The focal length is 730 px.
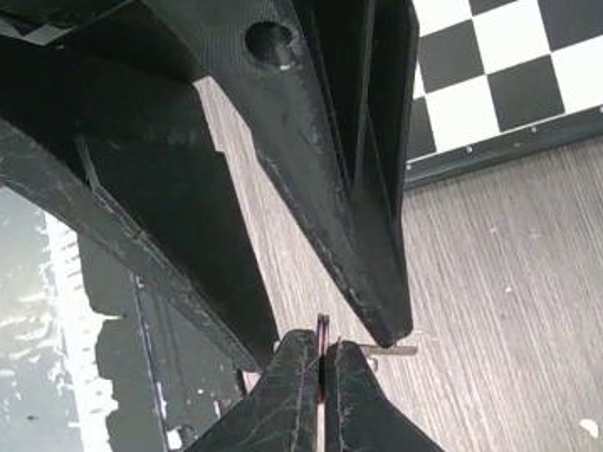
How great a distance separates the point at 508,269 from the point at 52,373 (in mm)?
325

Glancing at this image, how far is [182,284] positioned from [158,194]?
2.1 cm

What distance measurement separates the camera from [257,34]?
121 mm

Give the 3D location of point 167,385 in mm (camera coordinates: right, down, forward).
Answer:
(-88, 105, 476)

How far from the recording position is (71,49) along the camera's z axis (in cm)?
15.8

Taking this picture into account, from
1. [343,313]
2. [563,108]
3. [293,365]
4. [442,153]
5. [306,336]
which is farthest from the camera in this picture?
[343,313]

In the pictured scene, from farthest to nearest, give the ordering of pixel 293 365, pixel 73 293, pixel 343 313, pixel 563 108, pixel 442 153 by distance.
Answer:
pixel 73 293
pixel 343 313
pixel 442 153
pixel 563 108
pixel 293 365

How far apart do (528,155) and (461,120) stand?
0.141 ft

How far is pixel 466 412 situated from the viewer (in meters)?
0.390

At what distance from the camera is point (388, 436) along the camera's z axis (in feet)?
0.293

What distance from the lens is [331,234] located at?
14.6 centimetres

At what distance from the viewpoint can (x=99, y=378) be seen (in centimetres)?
49.9

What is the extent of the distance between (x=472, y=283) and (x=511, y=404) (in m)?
0.069

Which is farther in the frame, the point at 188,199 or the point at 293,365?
the point at 188,199

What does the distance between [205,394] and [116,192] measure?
0.332 meters

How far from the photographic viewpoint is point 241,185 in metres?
0.481

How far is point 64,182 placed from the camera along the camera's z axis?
5.81 inches

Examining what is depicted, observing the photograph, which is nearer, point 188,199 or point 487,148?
point 188,199

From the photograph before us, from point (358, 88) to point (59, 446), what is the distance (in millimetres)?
432

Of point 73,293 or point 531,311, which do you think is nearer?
point 531,311

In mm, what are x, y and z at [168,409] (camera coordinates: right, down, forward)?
(-86, 120, 472)

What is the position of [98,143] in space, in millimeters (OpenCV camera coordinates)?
(-42, -17, 153)

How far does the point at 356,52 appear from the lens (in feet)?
0.508
